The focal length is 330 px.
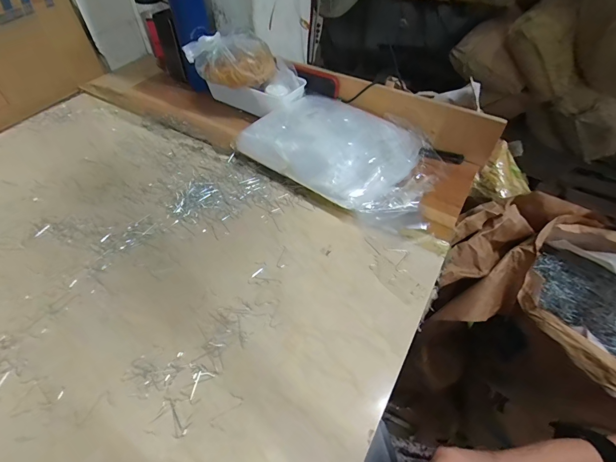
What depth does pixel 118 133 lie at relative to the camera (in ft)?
1.982

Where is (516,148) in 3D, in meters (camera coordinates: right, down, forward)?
(0.471, -0.187, 0.740)

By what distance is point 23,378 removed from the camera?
1.112ft

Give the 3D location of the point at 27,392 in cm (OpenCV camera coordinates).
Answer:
(-28.3, 16.3, 33.0)

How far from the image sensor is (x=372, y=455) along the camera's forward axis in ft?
1.104

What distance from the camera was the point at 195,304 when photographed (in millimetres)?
395

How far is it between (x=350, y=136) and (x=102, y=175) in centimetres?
40.7

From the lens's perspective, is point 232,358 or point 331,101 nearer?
point 232,358

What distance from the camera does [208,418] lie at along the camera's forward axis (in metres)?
0.319

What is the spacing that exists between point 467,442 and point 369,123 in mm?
874

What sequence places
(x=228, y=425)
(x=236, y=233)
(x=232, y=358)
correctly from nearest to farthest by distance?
1. (x=228, y=425)
2. (x=232, y=358)
3. (x=236, y=233)

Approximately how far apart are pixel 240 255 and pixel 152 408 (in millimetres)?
196

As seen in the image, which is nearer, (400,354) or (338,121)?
(400,354)

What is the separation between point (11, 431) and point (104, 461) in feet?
0.329

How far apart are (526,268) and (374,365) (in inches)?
12.66

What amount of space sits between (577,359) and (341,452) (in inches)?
14.32

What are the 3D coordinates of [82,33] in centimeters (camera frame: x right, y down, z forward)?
(-46.2, -40.4, 67.0)

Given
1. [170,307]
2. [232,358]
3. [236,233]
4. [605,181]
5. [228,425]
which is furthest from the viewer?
[605,181]

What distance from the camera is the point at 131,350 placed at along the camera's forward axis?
0.359 metres

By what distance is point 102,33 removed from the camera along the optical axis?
717mm

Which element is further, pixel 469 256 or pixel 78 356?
pixel 469 256

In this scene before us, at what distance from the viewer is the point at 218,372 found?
0.346 metres

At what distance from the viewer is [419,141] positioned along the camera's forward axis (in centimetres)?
54.2
